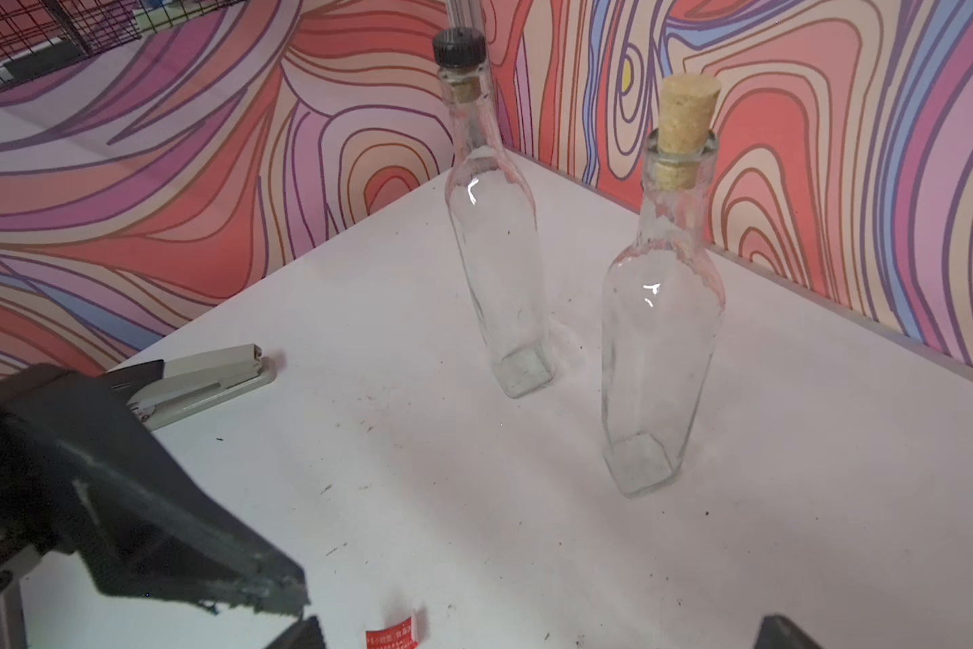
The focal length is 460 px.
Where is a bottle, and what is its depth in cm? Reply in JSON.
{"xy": [490, 201], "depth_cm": 30.2}
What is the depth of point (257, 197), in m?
0.593
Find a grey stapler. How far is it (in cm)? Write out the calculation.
Pixel: (168, 390)
Edge pixels: (184, 357), (198, 411)
Apparent size = √((198 − 184)² + (411 − 357)²) = 56 px
Real size ≈ 5.5 cm
Depth = focal length × real size / apparent size = 460 × 5.5 / 56 = 45.2 cm
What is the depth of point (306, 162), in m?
0.614
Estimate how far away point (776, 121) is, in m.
0.453
